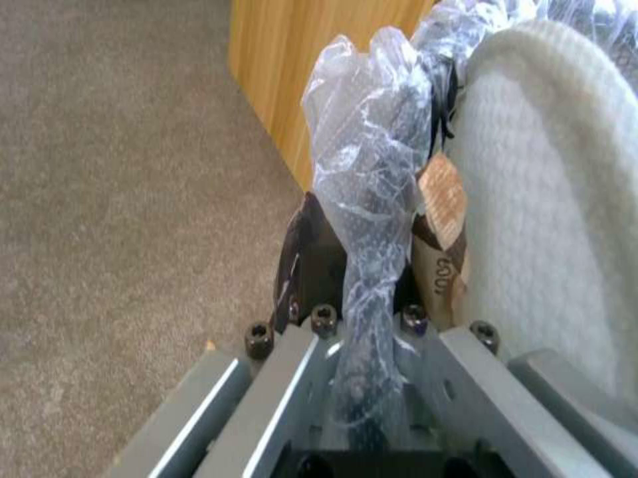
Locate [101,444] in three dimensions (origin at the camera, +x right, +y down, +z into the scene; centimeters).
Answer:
(-23.1, 16.3, 34.4)

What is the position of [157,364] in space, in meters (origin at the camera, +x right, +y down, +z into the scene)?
(-0.196, 0.114, 0.397)

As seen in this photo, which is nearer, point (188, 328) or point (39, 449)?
point (39, 449)

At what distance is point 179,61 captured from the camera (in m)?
0.682

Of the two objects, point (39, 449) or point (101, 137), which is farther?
point (101, 137)

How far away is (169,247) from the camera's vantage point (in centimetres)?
47.5

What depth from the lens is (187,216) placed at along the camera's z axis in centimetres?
50.9

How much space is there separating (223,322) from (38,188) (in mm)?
302

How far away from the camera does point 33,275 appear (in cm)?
40.2

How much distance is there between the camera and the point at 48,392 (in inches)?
13.85

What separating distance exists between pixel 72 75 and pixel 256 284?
44.9cm

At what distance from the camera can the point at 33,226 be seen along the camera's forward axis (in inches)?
16.95

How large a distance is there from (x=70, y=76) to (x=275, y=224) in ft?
1.376

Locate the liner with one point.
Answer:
[369,199]

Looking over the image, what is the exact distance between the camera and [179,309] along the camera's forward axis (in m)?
0.437

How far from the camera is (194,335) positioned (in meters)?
0.427

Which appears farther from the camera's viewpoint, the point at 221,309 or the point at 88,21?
the point at 88,21

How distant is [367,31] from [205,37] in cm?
49.8
